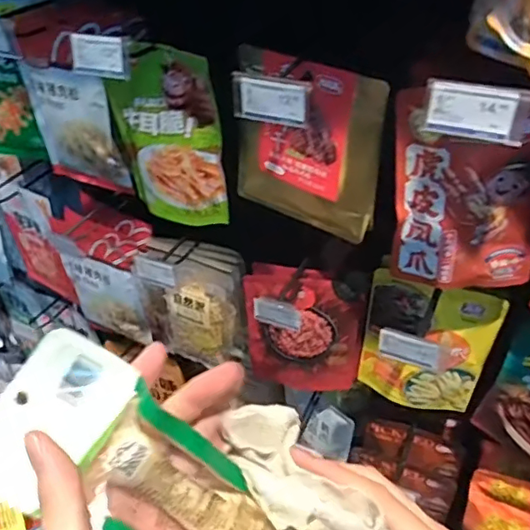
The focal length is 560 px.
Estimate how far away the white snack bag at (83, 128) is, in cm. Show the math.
Endpoints: (20, 61), (133, 193)
True size ≈ 26.0 cm
Size in the image = sqrt((133 - 20)^2 + (193 - 61)^2) = 174 px
Distance from the camera = focal length * true size / size in the image = 560 * 26.0 / 174 = 83.7 cm
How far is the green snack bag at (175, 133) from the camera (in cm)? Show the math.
Endpoints: (150, 43), (190, 226)
True size ≈ 25.6 cm
Size in the image = sqrt((190 - 150)^2 + (226 - 43)^2) = 187 px
Distance from the camera = focal length * true size / size in the image = 560 * 25.6 / 187 = 76.7 cm
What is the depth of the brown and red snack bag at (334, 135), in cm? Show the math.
Endpoints: (241, 45), (361, 242)
True size ≈ 27.5 cm
Size in the image = sqrt((361 - 241)^2 + (242 - 45)^2) = 231 px
Distance from the camera = focal length * true size / size in the image = 560 * 27.5 / 231 = 66.7 cm
